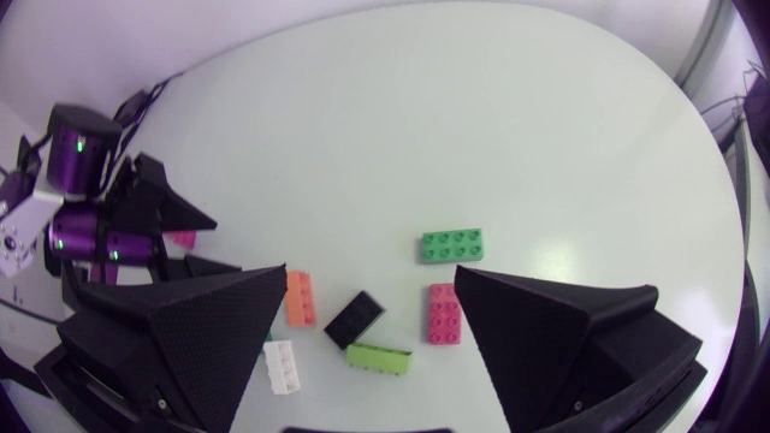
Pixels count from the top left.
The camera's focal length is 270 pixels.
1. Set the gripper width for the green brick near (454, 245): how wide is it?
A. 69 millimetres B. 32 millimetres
B.
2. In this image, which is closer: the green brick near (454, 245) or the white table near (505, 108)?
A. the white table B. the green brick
B.
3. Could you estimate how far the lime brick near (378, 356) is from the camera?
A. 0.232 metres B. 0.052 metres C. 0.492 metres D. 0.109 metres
A.
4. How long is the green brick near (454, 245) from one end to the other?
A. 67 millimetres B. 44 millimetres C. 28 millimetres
A.
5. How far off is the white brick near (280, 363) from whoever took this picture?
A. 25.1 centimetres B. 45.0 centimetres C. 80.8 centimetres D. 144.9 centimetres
A.
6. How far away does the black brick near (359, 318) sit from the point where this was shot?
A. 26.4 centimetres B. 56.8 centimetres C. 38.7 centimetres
A.
